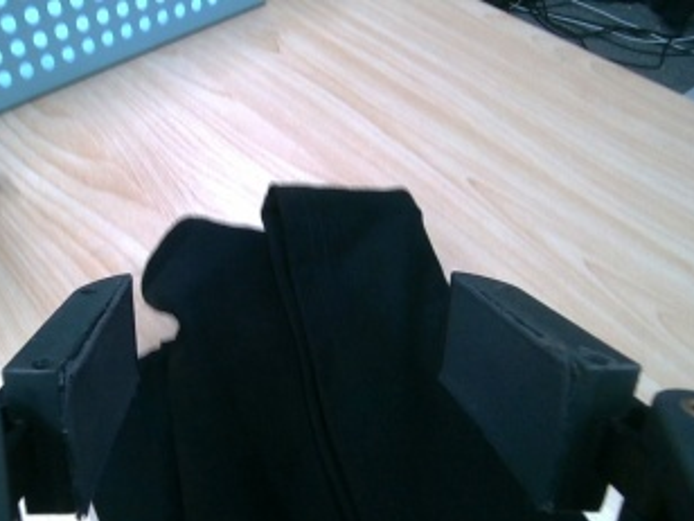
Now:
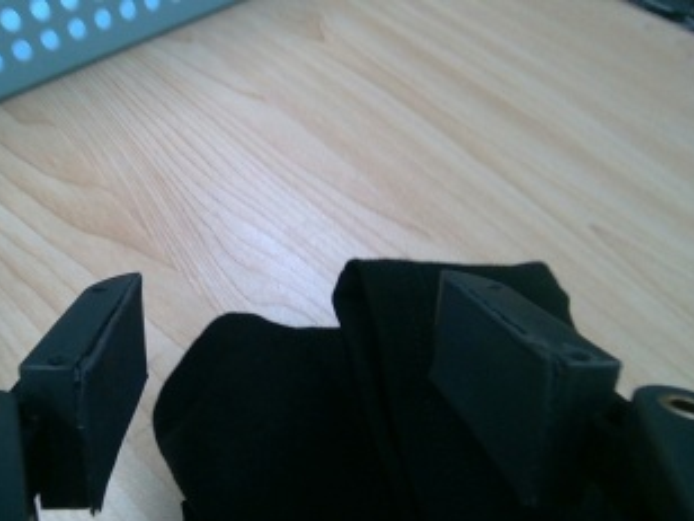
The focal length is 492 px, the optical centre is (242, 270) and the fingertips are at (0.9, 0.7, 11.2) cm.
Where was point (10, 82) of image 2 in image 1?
[38, 86]
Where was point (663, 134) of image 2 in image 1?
[533, 115]
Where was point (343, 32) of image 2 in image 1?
[295, 45]
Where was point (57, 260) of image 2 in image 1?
[75, 207]
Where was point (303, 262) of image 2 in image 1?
[252, 206]
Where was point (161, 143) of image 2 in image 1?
[151, 128]
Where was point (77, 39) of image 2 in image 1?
[88, 53]
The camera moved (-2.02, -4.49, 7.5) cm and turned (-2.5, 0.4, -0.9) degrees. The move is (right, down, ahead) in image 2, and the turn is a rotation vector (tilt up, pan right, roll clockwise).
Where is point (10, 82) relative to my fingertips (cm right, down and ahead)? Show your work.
In image 1: (38, 86)
Lens distortion: small
Corrected for the turn = (38, 86) rotated by (2.5, -0.4, 0.9) degrees = (33, 57)
Parallax in y = 57 - 82 = -25 px
Pixels from centre = 57 - 270 = -213 px
Depth = (focal length * move down - pixels from centre * move ahead) / parallax = (492 * (-4.49) - (-213) * 7.5) / (-25) = (-2209.08 - (-1597.5)) / (-25) = -611.58 / (-25) = 24.5 cm
Right of the camera = (x - centre x) * depth / focal length = (10 - 242) * 24.5 / 492 = -11.6 cm
Down from the camera = (y - centre y) * depth / focal length = (82 - 270) * 24.5 / 492 = -9.4 cm
Offset = (right, down, depth) - fingertips = (-11.6, -9.4, 24.5) - (0.9, 0.7, 11.2) = (-12.5, -10.1, 13.3) cm
Between the fingers? no
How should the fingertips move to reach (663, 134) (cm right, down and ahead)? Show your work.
In image 1: (533, 115)
Lens distortion: small
Corrected for the turn = (533, 115) rotated by (2.5, -0.4, 0.9) degrees = (535, 96)
Parallax in x = 535 - 663 = -128 px
Pixels from centre = 535 - 242 = 293 px
Depth = (focal length * move right - pixels from centre * move ahead) / parallax = (492 * (-2.02) - 293 * 7.5) / (-128) = (-993.84 - 2197.5) / (-128) = -3191.34 / (-128) = 24.9 cm
Right of the camera ~ 21.6 cm
Down from the camera ~ -7.0 cm
Offset = (right, down, depth) - fingertips = (21.6, -7.0, 24.9) - (0.9, 0.7, 11.2) = (20.7, -7.7, 13.7) cm
Between the fingers? no
